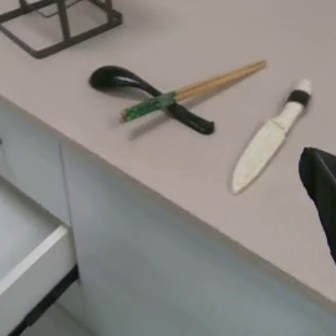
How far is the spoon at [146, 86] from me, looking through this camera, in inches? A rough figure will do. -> Around 19 inches.
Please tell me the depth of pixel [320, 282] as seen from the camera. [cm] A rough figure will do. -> Maybe 37 centimetres.
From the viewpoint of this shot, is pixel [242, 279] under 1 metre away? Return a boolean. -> True
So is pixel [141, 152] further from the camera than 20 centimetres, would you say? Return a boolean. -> True
